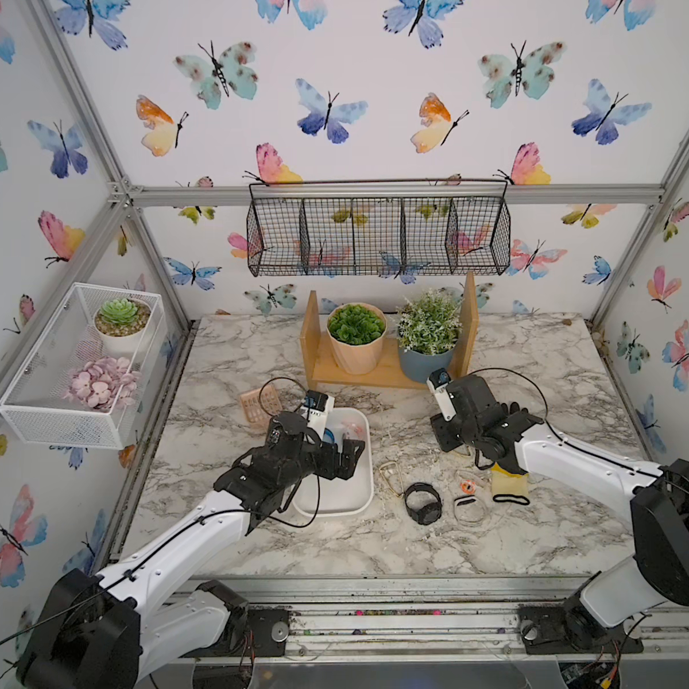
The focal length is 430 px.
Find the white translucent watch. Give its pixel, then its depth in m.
(468, 509), 0.892 m
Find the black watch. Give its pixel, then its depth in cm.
(422, 500), 90.6 cm
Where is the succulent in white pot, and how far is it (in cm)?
(119, 324), 72.6 cm
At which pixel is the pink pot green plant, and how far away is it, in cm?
(356, 331), 94.6 cm
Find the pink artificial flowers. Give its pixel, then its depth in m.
(100, 382), 0.631 m
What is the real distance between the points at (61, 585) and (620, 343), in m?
1.255
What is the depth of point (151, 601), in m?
0.440
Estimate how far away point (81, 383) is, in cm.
62.7
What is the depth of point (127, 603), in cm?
42.0
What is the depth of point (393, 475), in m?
0.938
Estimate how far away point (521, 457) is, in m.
0.617
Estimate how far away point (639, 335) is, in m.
1.091
